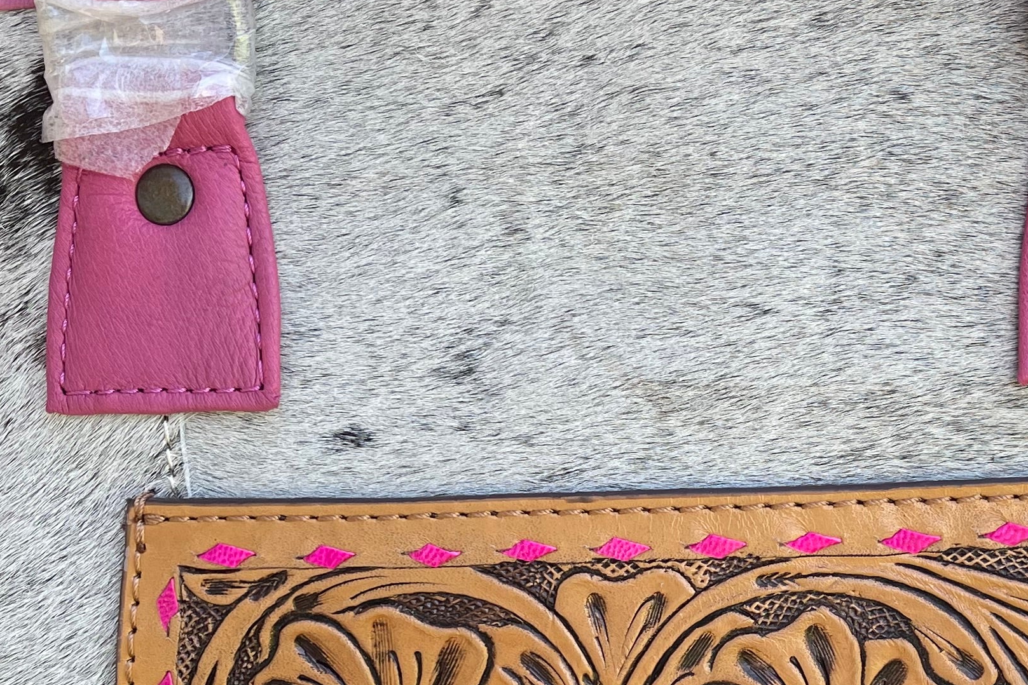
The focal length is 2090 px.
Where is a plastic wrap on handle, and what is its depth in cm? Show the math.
Position in the image: (139, 67)
Edge pixels: (44, 115), (249, 13)
Apparent size = sqrt((249 - 44)**2 + (115 - 13)**2) = 229 px
True size ~ 4.1 cm
Depth = focal length * true size / apparent size = 2090 * 4.1 / 229 = 37.4 cm
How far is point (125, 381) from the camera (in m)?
0.39
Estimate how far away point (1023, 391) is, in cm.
38.5
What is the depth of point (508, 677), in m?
0.38
